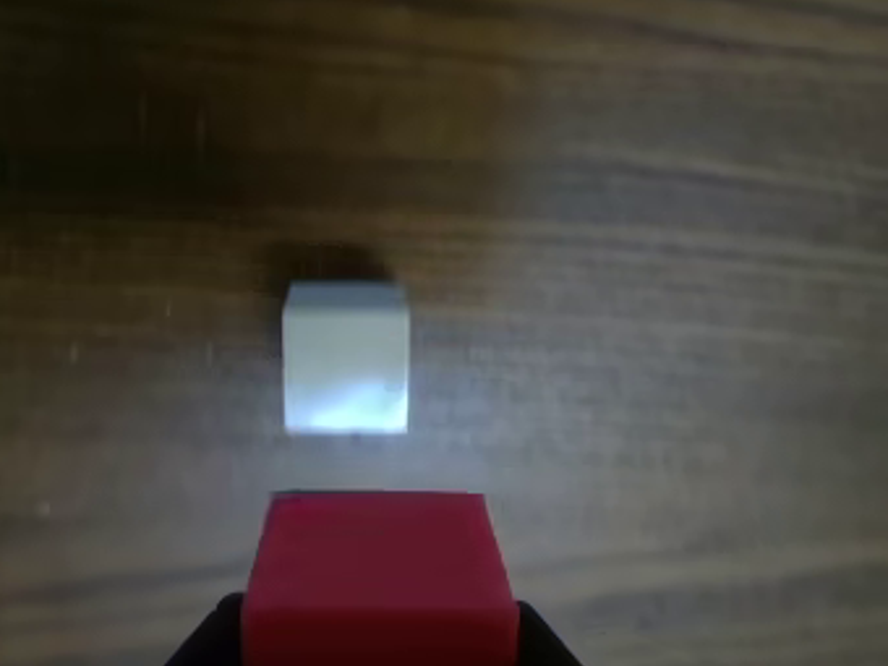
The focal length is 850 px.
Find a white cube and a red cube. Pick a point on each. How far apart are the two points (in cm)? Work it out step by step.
White cube: pixel (343, 356), depth ≈ 17.6 cm
Red cube: pixel (382, 586), depth ≈ 8.3 cm
Gap in the image plane ≈ 2.2 cm
Depth gap = 17.6 - 8.3 = 9.3 cm
Straight-line distance = √(gap in the image plane² + depth gap²) = √(2.2² + 9.3²) = 9.6 cm
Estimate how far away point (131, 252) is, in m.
0.19
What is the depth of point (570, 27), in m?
0.18
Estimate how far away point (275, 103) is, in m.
0.18
